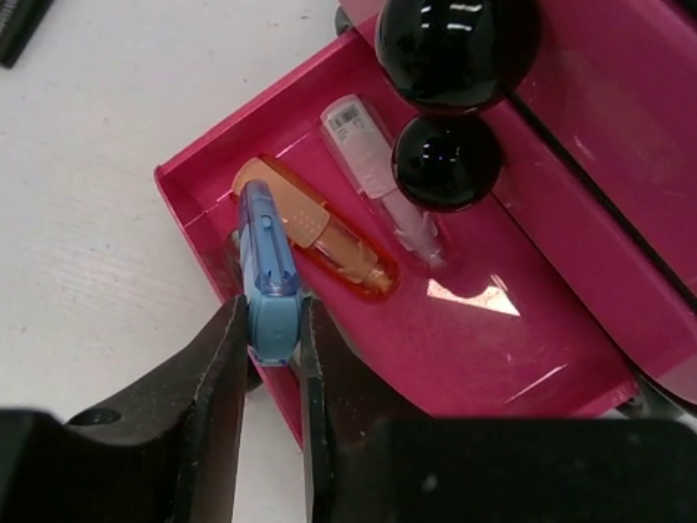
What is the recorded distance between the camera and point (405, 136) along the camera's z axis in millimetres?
167

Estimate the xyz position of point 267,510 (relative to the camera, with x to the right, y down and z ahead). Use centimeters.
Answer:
(-3.4, 10.4, 24.0)

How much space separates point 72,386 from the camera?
263 millimetres

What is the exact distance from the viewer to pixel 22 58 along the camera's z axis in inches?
12.35

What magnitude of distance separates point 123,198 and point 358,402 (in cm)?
23.7

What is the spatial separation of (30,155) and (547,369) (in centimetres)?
27.6

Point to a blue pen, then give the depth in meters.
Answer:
(268, 264), 0.148 meters

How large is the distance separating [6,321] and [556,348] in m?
0.26

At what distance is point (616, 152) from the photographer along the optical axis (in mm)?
113

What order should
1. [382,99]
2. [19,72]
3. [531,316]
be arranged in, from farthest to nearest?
[19,72] → [382,99] → [531,316]

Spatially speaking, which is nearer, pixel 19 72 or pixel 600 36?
pixel 600 36

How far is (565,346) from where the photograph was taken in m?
0.23

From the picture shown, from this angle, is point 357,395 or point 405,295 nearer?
point 357,395

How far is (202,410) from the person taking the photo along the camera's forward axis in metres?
0.08

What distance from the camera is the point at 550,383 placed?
0.23 m

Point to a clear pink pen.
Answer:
(376, 168)

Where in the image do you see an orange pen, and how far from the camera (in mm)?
(321, 242), 242 mm

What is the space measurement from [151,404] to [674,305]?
111 millimetres

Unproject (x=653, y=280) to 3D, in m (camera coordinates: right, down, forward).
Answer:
(0.067, 0.004, 0.132)

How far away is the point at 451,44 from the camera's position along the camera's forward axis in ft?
0.34
